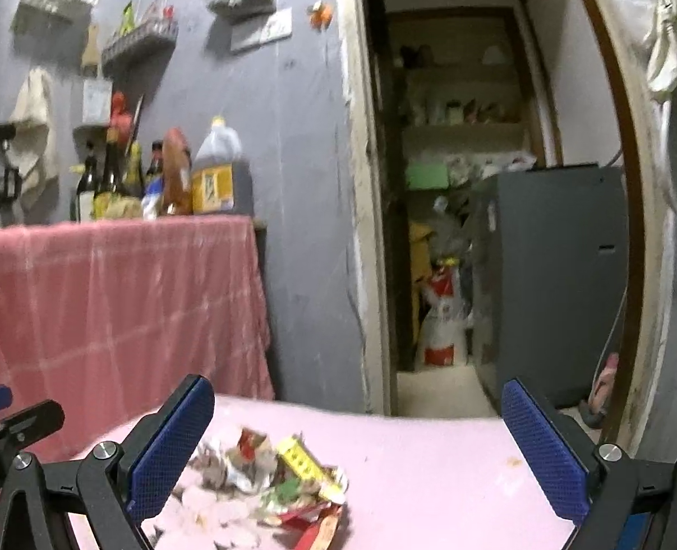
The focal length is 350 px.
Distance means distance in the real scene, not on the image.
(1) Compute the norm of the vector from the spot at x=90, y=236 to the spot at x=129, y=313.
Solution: 11 cm
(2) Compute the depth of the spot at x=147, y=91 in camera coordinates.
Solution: 83 cm
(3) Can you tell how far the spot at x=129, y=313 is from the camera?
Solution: 39 cm
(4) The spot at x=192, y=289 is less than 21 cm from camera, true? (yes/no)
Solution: No
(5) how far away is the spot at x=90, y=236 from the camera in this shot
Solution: 32 cm
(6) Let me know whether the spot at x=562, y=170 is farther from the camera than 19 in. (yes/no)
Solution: Yes
